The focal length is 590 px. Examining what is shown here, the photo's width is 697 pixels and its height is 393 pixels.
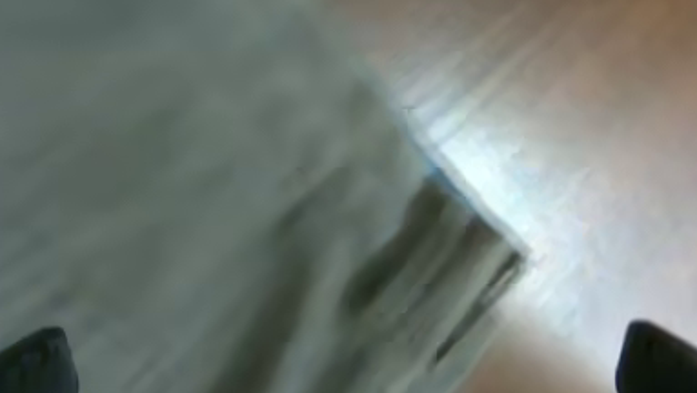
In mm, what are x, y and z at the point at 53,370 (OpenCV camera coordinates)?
(-47, 28, 97)

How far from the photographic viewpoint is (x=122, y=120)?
0.176 m

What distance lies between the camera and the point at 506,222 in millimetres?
263

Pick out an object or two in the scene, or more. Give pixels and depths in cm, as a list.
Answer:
- khaki fabric [40, 91]: 16.4 cm

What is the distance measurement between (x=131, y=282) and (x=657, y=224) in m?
0.272

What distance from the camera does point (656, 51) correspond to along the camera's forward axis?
0.295m

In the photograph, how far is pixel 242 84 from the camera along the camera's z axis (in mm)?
192

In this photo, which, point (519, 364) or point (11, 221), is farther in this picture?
point (519, 364)

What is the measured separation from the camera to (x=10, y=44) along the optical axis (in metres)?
0.158

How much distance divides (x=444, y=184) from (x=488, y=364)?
91 mm

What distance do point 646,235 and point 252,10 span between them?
24.6cm

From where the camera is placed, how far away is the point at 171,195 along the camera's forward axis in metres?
0.188

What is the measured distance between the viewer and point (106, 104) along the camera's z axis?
17.3 cm

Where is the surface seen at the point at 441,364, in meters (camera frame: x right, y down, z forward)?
(0.040, 0.072, 0.260)

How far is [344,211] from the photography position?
0.723 feet

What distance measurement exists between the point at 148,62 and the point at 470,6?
128 mm

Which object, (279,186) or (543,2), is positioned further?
(543,2)

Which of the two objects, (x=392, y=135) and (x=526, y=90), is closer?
(x=392, y=135)
